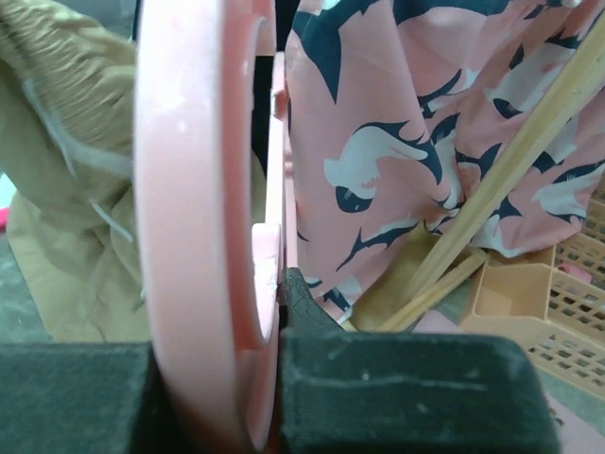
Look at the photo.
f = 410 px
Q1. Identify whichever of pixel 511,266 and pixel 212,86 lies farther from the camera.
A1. pixel 511,266

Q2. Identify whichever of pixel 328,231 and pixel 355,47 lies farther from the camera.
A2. pixel 328,231

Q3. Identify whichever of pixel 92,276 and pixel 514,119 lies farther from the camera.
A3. pixel 92,276

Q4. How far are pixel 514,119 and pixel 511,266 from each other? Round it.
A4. 28 centimetres

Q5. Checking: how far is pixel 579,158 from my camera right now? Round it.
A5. 48 centimetres

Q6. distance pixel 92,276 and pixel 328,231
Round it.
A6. 31 centimetres

